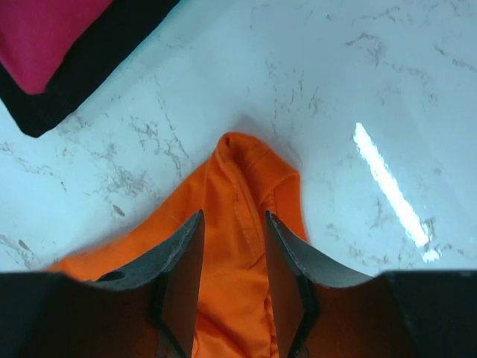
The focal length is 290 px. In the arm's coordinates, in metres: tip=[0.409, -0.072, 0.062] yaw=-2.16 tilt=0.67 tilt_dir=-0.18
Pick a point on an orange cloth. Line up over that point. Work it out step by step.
Orange cloth: pixel (244, 180)
Where the gripper would land: (248, 201)
Error right in the picture ≈ -0.004 m
Error up in the picture ≈ 0.013 m
Picture right, in the arm's axes = (cos(yaw), sin(yaw)) = (cos(-2.16), sin(-2.16)) = (-0.556, -0.831)
Picture up, in the arm's axes = (-sin(yaw), cos(yaw)) = (0.831, -0.556)
Move = error right × picture right + error up × picture up = -0.004 × (-0.556, -0.831) + 0.013 × (0.831, -0.556) = (0.013, -0.004) m
Target = tip + move = (0.409, -0.072) + (0.013, -0.004) = (0.422, -0.076) m
Distance to move = √(0.013² + (-0.004)²) = 0.014 m
Lined up before the move (within 0.02 m)? 0.014 < 0.02, so yes
